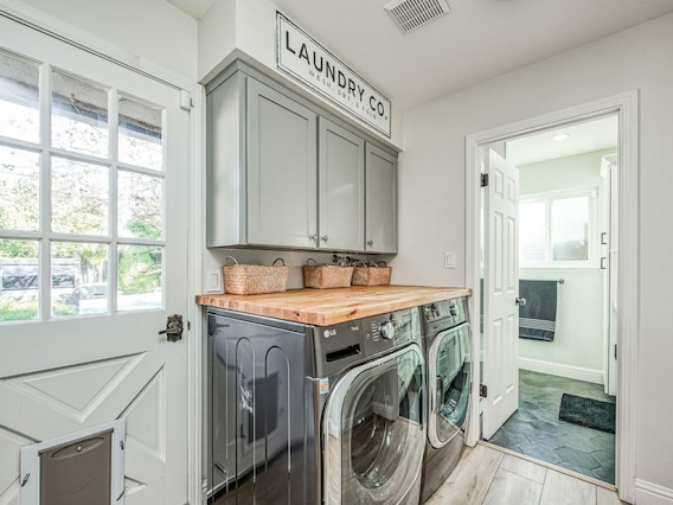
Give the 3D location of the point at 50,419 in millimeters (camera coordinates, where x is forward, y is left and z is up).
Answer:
(1166, 1078, -628)

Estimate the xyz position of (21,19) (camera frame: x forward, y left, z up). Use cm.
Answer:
(112, 114, 84)

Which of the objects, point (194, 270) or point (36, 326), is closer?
point (36, 326)

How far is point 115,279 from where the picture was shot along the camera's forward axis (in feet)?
4.37

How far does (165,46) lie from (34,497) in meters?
1.94

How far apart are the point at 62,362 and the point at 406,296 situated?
148cm

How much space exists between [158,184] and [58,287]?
58 cm

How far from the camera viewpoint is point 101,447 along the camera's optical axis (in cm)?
127

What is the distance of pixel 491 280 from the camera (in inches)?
84.9

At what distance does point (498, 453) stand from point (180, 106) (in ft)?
9.05

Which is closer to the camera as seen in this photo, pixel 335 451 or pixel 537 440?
pixel 335 451

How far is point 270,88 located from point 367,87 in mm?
827

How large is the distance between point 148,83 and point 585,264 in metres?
4.20

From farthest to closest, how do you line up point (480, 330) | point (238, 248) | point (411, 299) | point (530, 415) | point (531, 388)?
point (531, 388)
point (530, 415)
point (480, 330)
point (238, 248)
point (411, 299)

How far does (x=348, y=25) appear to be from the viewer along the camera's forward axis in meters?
1.61

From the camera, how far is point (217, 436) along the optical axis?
1.51 m

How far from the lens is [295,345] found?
107cm

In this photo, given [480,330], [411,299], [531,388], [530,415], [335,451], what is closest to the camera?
[335,451]

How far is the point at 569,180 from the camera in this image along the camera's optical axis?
139 inches

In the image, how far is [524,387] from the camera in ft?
10.3

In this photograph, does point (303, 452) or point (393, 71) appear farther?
point (393, 71)

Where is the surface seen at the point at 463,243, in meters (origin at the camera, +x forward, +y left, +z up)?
(2.15, -0.88, 0.06)

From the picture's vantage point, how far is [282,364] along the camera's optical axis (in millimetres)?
1120
